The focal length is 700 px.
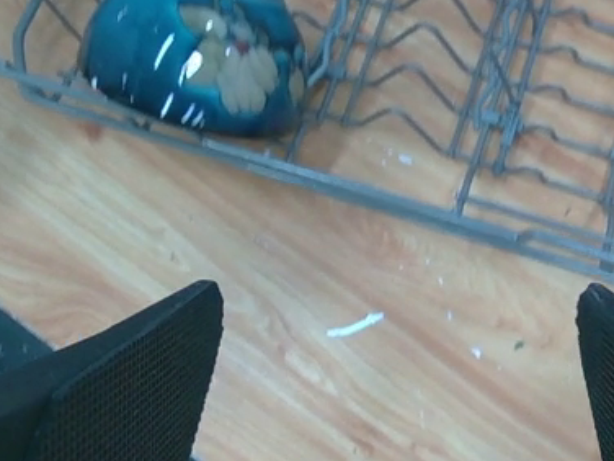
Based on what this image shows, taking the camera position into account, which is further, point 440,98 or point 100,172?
point 100,172

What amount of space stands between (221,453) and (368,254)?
0.456 feet

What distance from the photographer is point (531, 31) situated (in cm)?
44.4

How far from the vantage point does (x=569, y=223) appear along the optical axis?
412 mm

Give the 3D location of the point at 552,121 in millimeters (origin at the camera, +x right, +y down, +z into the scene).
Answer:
(156, -69, 428)

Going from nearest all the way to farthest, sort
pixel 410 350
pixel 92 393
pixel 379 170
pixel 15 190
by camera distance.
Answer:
pixel 92 393 → pixel 410 350 → pixel 379 170 → pixel 15 190

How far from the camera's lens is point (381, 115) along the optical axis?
422 millimetres

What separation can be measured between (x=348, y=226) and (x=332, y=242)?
0.55 inches

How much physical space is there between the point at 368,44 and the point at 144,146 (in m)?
0.16

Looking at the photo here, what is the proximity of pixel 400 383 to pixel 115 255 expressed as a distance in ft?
0.61

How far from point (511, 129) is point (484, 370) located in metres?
0.15

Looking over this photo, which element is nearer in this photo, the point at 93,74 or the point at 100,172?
the point at 93,74

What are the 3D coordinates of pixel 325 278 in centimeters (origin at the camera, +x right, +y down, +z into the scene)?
(1.3, 2.9, 42.5)

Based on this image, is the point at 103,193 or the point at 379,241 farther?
the point at 103,193

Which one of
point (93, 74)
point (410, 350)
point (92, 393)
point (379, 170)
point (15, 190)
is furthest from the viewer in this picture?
point (15, 190)

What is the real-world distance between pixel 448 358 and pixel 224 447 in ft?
0.44

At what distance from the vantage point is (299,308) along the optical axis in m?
0.42

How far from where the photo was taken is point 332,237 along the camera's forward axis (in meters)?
0.43

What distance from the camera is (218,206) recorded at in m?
0.45

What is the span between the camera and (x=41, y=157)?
1.540 feet

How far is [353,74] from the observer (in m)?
0.46

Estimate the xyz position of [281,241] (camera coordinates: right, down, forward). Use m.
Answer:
(-0.014, 0.006, 0.435)

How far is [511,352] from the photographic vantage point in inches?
15.68
